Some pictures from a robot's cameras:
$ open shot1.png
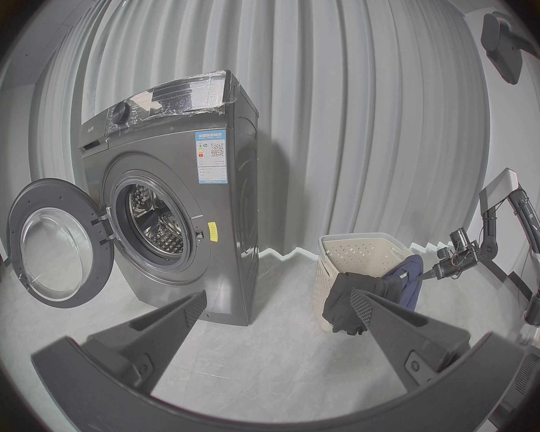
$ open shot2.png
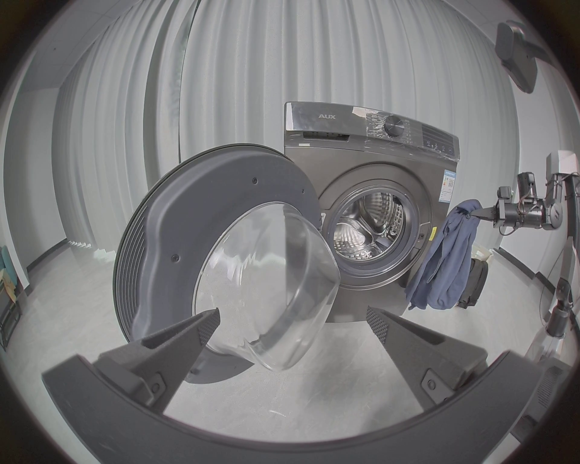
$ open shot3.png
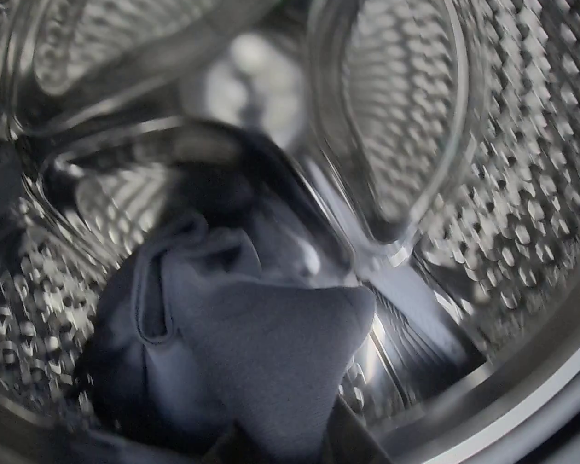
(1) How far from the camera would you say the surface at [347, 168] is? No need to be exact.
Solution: about 23 cm
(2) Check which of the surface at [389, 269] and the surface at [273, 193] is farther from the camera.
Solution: the surface at [389, 269]
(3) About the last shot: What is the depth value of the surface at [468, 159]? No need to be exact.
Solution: about 24 cm
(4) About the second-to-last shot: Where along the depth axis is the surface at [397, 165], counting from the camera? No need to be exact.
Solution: about 37 cm
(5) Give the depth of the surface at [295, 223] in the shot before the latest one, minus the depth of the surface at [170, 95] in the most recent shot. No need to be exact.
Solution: 9 cm
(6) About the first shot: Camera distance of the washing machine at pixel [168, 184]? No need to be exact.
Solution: about 34 cm
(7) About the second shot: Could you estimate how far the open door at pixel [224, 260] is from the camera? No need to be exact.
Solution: about 17 cm
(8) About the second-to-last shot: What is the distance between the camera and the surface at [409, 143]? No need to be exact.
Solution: about 33 cm
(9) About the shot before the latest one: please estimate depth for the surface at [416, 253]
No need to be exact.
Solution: about 49 cm
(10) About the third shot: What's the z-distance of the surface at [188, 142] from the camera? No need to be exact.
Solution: about 20 cm
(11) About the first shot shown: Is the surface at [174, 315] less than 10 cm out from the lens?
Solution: yes
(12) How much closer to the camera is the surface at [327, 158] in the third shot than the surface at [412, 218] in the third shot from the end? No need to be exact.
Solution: 70 cm
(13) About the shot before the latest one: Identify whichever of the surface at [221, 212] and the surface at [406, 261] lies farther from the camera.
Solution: the surface at [406, 261]
